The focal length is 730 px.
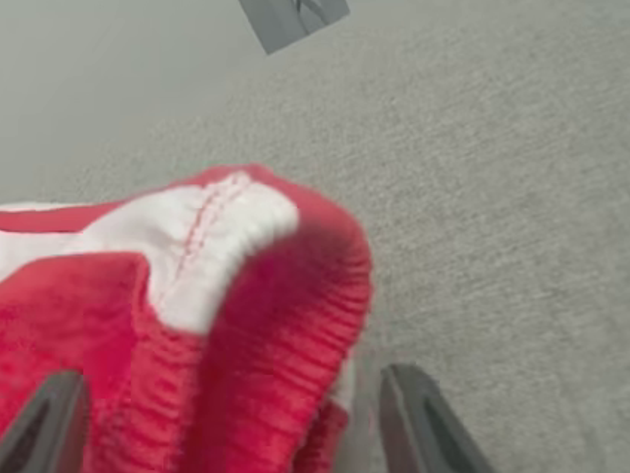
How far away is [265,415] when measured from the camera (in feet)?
0.34

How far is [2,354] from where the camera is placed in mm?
125

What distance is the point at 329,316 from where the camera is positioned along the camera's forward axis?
0.364 feet

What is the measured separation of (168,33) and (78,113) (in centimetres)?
10.3

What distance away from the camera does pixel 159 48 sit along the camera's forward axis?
58.1 centimetres

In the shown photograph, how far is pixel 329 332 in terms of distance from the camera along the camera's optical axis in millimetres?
110

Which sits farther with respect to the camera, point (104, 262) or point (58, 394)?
point (104, 262)

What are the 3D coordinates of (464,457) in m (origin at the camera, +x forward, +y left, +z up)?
(0.087, -0.018, -0.026)

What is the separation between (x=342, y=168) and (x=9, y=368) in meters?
0.10

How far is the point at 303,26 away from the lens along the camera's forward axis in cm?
59.2

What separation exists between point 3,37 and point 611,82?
50.9 centimetres

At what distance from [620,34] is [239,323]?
13.1cm

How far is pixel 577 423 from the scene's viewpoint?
11.0 cm

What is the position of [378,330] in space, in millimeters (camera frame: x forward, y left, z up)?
(140, -12, -18)

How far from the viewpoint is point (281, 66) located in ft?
0.92

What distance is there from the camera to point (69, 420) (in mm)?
88

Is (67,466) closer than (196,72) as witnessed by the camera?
Yes

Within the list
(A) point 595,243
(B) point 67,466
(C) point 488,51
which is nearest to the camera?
(B) point 67,466

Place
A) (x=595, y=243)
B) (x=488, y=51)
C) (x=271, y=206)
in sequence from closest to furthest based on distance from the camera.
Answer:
(x=271, y=206) < (x=595, y=243) < (x=488, y=51)

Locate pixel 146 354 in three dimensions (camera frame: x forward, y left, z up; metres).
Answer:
(0.102, 0.024, -0.017)

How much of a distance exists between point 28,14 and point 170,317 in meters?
0.53

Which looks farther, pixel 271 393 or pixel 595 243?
pixel 595 243

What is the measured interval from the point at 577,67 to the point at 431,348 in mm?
89
